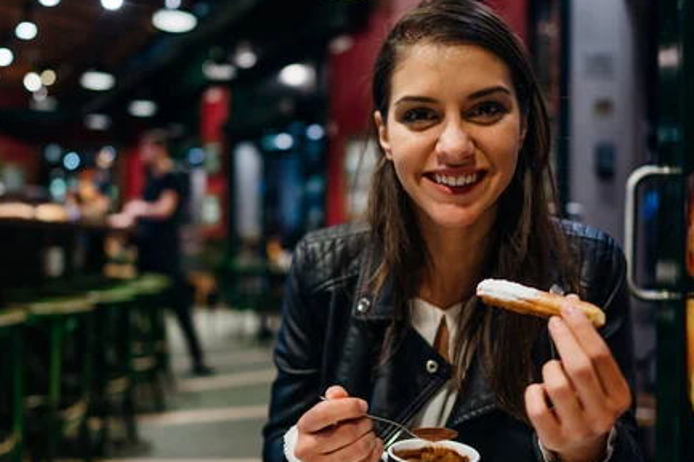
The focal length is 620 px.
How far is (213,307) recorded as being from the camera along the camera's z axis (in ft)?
35.2

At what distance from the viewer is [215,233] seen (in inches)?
440

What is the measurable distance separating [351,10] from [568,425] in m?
6.71

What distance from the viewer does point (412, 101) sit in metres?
1.04

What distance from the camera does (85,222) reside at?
448cm

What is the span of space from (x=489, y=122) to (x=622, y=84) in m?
3.39

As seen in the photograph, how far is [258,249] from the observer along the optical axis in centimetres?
1029

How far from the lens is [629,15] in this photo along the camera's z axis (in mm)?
4029

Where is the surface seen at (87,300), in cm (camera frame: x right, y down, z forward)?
(-148, 40, 343)

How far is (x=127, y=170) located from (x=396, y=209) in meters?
14.8

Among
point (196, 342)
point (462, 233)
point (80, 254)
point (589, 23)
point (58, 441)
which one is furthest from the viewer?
point (80, 254)

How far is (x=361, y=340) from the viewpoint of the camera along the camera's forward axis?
1.22 m

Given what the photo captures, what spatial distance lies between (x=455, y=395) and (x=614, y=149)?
3.17 meters

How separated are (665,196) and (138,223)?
479 centimetres

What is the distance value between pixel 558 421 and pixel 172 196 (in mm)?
4861

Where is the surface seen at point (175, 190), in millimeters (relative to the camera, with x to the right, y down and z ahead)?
(-1499, -356, 5308)

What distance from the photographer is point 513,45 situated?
3.66 ft

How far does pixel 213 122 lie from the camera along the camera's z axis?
1143 cm

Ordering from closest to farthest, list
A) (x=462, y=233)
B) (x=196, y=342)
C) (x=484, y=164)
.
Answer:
(x=484, y=164)
(x=462, y=233)
(x=196, y=342)

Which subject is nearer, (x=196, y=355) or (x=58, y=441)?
(x=58, y=441)

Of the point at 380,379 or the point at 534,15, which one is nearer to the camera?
the point at 380,379

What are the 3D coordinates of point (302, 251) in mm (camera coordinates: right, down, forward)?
(-99, 44, 1343)

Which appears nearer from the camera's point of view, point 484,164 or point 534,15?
point 484,164
